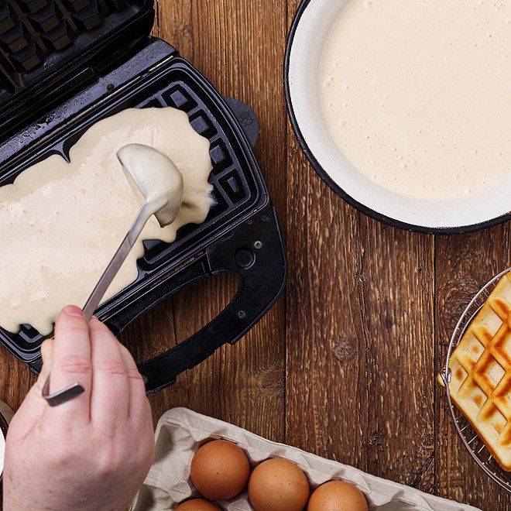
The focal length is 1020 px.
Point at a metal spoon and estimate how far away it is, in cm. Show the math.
Position in the image: (156, 202)
Edge pixels: (56, 404), (165, 156)
Apparent size = sqrt((165 - 56)^2 + (404 - 156)^2) = 271 px
True size: about 18.0 cm
Depth = focal length * true size / apparent size = 1020 * 18.0 / 271 = 67.7 cm
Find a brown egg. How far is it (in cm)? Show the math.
Position in the image: (278, 486)
Edge pixels: (248, 483), (310, 490)
Apparent size = sqrt((310 - 248)^2 + (490 - 483)^2) = 62 px
True size: about 4.4 cm
Depth = focal length * true size / apparent size = 1020 * 4.4 / 62 = 72.4 cm
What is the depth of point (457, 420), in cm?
77.9
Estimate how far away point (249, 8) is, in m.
0.772
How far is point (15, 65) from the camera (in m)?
0.696
